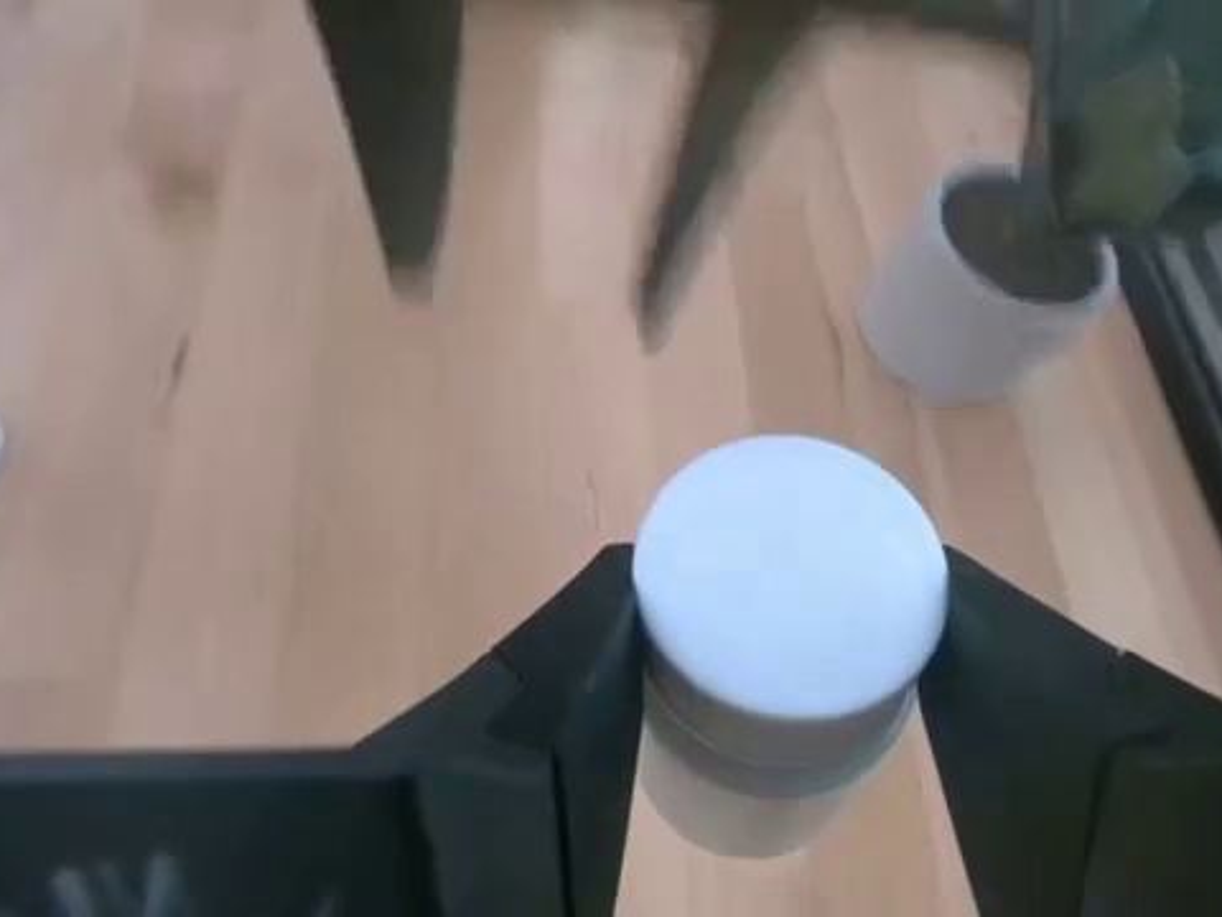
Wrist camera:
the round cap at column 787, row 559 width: 1.3 in.
